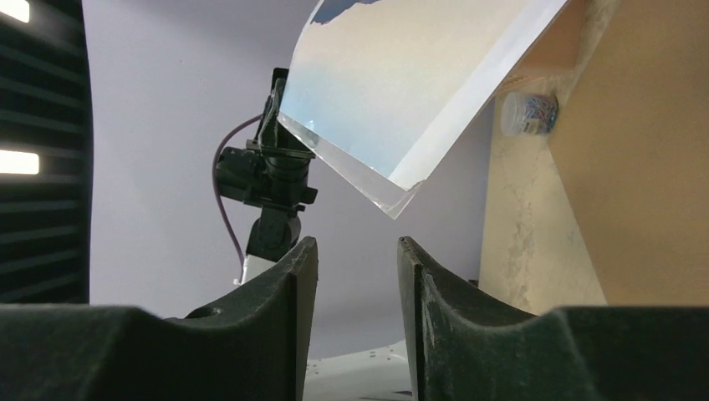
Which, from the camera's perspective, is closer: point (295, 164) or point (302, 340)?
point (302, 340)

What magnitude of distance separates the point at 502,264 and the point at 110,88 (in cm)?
93.3

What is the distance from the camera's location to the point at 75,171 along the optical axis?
81.65 inches

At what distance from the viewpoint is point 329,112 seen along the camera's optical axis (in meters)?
0.227

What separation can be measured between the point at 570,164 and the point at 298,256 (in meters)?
0.413

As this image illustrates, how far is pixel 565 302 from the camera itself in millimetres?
423

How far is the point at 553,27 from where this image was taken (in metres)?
0.427

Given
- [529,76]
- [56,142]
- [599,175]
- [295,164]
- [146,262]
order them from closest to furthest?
1. [599,175]
2. [295,164]
3. [529,76]
4. [146,262]
5. [56,142]

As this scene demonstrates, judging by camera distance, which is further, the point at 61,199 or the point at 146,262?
the point at 61,199

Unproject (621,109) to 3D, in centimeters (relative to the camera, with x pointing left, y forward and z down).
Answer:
(-24.7, 34.0, -9.3)

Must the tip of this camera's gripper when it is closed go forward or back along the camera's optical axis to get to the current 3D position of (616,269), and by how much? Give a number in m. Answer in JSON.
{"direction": "forward", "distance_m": 0.185}

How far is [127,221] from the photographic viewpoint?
0.866 m

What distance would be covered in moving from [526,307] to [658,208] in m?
0.282

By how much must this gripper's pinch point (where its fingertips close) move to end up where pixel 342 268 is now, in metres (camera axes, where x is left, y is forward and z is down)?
(0.042, 0.691, 0.128)

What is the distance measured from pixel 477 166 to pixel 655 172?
1.610 ft

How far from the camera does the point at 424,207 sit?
0.808 meters

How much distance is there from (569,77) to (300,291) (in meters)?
0.475

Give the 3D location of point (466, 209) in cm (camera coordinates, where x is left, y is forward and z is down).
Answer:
(-23.2, 79.7, 0.6)

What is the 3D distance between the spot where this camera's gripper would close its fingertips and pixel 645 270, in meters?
0.282

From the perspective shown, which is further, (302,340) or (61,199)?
(61,199)

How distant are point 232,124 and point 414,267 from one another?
808 millimetres

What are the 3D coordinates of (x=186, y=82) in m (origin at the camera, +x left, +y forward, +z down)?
(0.399, 0.821, -0.283)

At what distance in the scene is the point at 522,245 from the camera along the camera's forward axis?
55.6 cm

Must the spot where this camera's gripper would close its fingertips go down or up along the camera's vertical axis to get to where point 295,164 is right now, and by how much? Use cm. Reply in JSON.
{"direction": "up", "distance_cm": 6.7}

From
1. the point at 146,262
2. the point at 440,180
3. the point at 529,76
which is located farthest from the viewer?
the point at 146,262

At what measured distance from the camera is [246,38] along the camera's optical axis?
0.800 m

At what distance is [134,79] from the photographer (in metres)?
0.828
